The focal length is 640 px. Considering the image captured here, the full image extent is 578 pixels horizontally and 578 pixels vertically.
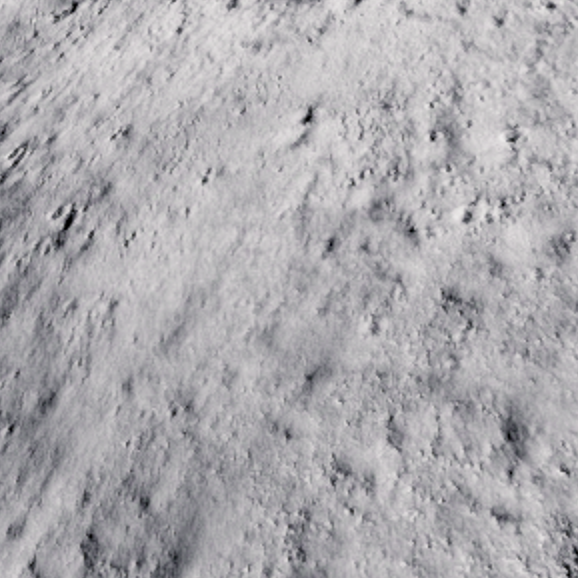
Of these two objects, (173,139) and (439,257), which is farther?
(173,139)

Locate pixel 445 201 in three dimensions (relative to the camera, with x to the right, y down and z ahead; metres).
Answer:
(3.57, -1.94, 14.74)

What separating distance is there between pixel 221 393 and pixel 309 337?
215 cm

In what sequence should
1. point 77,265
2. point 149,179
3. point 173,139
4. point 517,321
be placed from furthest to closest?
point 173,139 → point 149,179 → point 77,265 → point 517,321

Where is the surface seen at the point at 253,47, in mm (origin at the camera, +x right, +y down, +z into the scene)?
(-1362, -9305, 26113)

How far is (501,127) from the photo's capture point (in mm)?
15830

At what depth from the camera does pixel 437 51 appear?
65.0 ft

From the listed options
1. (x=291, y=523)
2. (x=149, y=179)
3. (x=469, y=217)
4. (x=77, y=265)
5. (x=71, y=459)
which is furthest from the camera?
(x=149, y=179)

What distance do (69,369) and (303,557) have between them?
845 centimetres

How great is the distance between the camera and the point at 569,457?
29.8ft

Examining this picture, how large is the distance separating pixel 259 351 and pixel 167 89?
53.6 feet

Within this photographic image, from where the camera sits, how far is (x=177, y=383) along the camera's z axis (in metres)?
13.8

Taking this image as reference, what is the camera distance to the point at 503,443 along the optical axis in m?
9.70

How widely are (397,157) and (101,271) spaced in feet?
28.5

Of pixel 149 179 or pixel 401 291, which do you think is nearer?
pixel 401 291

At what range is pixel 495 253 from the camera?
12.9 metres

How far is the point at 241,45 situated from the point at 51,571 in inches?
852

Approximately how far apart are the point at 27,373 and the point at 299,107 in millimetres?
11489

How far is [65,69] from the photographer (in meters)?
34.6

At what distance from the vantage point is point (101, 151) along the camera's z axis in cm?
2442

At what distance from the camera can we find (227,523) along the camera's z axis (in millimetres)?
10586

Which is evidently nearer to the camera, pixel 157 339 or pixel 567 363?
pixel 567 363

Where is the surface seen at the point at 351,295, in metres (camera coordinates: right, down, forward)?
(1.35, 0.18, 13.78)
